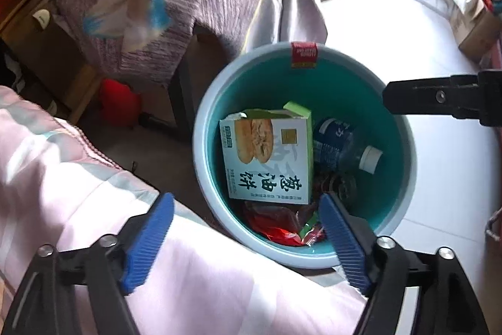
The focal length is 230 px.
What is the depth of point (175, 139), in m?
0.66
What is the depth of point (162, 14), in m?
0.21
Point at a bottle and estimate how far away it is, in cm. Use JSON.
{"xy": [342, 149], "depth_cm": 25.7}
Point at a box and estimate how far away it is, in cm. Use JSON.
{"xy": [267, 154], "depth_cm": 23.9}
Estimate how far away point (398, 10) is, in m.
1.00
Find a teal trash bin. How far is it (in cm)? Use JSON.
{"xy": [339, 89], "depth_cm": 28.1}
